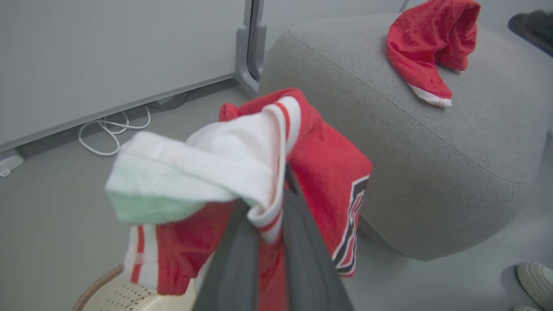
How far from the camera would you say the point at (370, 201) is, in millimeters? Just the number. 396
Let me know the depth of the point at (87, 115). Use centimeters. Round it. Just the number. 53
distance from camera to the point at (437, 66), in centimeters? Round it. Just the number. 38
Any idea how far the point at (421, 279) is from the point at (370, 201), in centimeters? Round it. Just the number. 28
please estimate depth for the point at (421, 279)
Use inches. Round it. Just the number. 19
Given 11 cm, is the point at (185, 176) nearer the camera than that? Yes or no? yes
